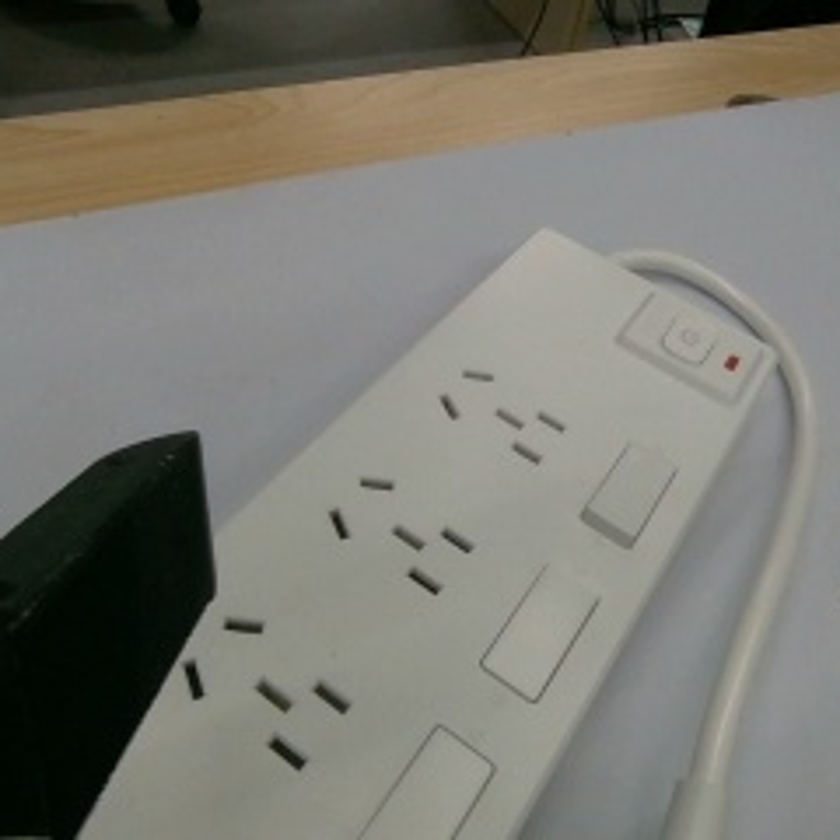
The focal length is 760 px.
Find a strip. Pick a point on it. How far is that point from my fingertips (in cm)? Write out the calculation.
Where the fingertips would meet: at (517, 470), depth ≈ 11.4 cm
Strip: at (463, 565), depth ≈ 17.0 cm
Forward = object depth - fingertip depth = 17.0 - 11.4 = 5.6 cm
Right of the fingertips ≈ -0.7 cm
Down from the fingertips ≈ 2.5 cm
Straight-line distance = √(forward² + right² + down²) = √(5.6² + (-0.7)² + 2.5²) = 6.2 cm
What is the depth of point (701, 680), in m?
0.187
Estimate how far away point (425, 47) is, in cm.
159.7
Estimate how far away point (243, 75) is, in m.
1.445
